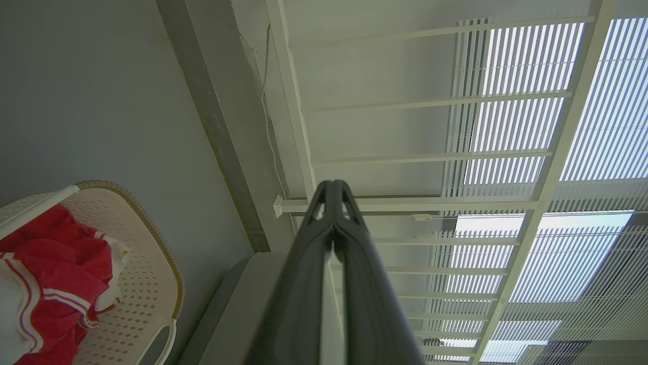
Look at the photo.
camera range to the point at (317, 159) (mm) = 903
Distance (the point at (496, 311), the point at (408, 72)) (mm) = 1178
the point at (497, 235) depth (mm) = 1014
the point at (507, 318) → the point at (135, 43) length (mm) = 1983
distance from camera to the point at (135, 43) (mm) = 508
